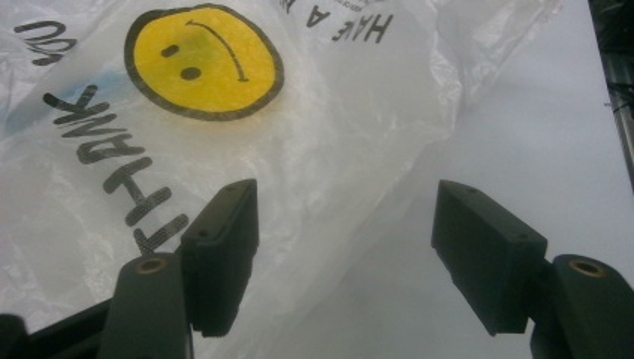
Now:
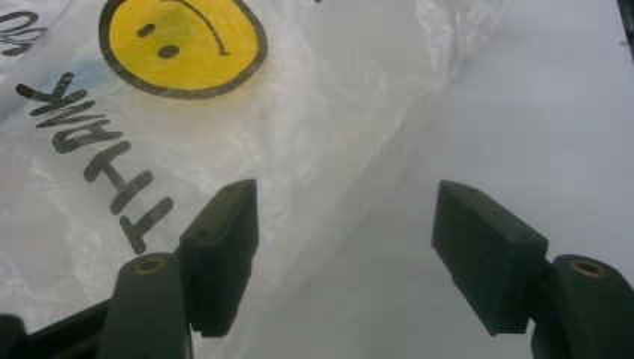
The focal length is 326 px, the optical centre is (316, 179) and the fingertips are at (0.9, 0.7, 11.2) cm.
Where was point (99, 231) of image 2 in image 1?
[112, 241]
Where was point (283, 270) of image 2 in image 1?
[293, 292]
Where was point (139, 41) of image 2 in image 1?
[163, 60]
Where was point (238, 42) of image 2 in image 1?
[257, 70]
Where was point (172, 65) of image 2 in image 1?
[194, 86]
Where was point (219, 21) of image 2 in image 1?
[239, 49]
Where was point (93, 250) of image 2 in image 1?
[105, 260]
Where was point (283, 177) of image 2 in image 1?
[294, 203]
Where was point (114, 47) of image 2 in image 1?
[138, 64]
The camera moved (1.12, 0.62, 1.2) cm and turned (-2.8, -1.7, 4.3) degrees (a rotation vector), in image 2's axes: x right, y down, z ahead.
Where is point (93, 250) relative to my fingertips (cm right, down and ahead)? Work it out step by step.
Match in image 1: (105, 260)
Lens distortion: small
With the camera's turn undone = (105, 260) rotated by (2.8, 1.7, -4.3) degrees = (127, 257)
Disparity in x = 127 - 93 = 34 px
Pixels from centre = 127 - 316 = -189 px
Depth = (focal length * move right - pixels from centre * move ahead) / disparity = (326 * 1.12 - (-189) * 1.2) / 34 = (365.12 - (-226.8)) / 34 = 591.92 / 34 = 17.4 cm
Right of the camera = (x - centre x) * depth / focal length = (93 - 316) * 17.4 / 326 = -11.9 cm
Down from the camera = (y - centre y) * depth / focal length = (250 - 179) * 17.4 / 326 = 3.8 cm
Offset = (right, down, depth) - fingertips = (-11.9, 3.8, 17.4) - (0.9, 0.7, 11.2) = (-12.8, 3.1, 6.2) cm
Would closing now pinch that exact spot? no
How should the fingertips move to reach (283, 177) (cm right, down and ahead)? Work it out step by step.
Match in image 1: (294, 203)
Lens distortion: small
With the camera's turn undone = (294, 203) rotated by (2.8, 1.7, -4.3) degrees = (305, 188)
Disparity in x = 305 - 283 = 22 px
Pixels from centre = 305 - 316 = -11 px
Depth = (focal length * move right - pixels from centre * move ahead) / disparity = (326 * 1.12 - (-11) * 1.2) / 22 = (365.12 - (-13.2)) / 22 = 378.32 / 22 = 17.2 cm
Right of the camera = (x - centre x) * depth / focal length = (283 - 316) * 17.2 / 326 = -1.7 cm
Down from the camera = (y - centre y) * depth / focal length = (177 - 179) * 17.2 / 326 = -0.1 cm
Offset = (right, down, depth) - fingertips = (-1.7, -0.1, 17.2) - (0.9, 0.7, 11.2) = (-2.6, -0.8, 6.0) cm
Would closing now pinch that exact spot? no
